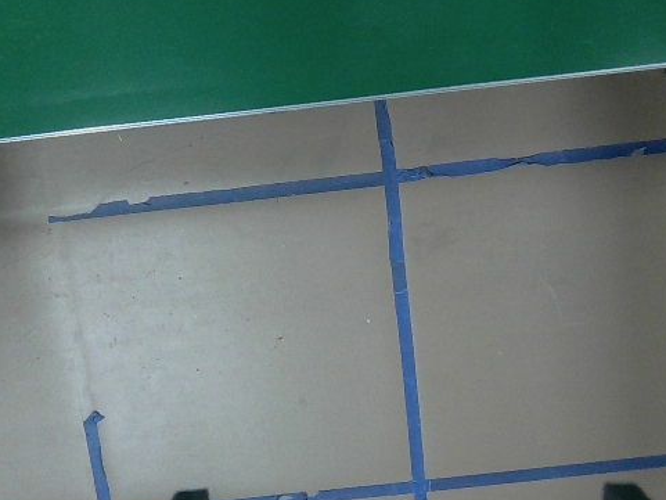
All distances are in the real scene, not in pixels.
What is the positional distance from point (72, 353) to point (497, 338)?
0.32 metres

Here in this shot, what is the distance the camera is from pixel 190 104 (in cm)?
38.2

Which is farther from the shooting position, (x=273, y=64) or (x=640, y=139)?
(x=640, y=139)

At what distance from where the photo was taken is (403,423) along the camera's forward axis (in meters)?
0.49

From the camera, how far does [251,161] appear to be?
1.526 ft

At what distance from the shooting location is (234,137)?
46.4cm

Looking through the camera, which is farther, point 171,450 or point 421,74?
point 171,450

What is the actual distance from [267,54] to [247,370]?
0.23 m

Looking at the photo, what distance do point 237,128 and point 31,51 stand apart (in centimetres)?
13.7

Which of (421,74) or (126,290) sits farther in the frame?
(126,290)

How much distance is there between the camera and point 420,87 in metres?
0.38

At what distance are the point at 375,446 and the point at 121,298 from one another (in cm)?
22.3

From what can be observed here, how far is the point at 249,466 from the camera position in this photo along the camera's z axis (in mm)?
496

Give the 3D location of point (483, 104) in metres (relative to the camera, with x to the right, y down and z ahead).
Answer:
(0.107, -0.103, 0.454)

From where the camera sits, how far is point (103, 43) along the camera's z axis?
380 mm

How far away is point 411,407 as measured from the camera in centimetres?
48.6

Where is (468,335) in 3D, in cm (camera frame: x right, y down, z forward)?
(10.2, 6.5, 47.7)

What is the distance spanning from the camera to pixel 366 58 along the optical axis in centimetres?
37.9

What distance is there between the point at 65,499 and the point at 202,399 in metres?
0.14

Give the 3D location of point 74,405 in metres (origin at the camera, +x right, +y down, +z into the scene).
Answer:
(-0.198, 0.119, 0.494)

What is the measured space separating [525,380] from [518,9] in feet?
0.87
